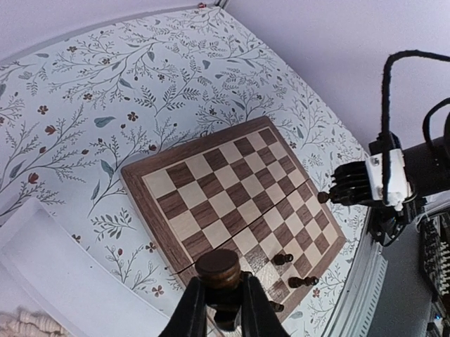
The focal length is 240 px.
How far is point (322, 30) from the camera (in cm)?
56.9
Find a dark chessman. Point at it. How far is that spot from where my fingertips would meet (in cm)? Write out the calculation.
Where the fingertips would meet: at (223, 286), depth ≈ 9.4 cm
Dark chessman: at (218, 269), depth ≈ 8.0 cm
Ahead = object depth − fingertip depth = 8.0 − 9.4 = -1.4 cm
Right of the fingertips ≈ -0.2 cm
Down from the fingertips ≈ -1.5 cm
Total distance = √(ahead² + right² + down²) = √((-1.4)² + (-0.2)² + (-1.5)²) = 2.1 cm
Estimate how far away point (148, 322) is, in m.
0.227
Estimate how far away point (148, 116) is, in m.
0.354
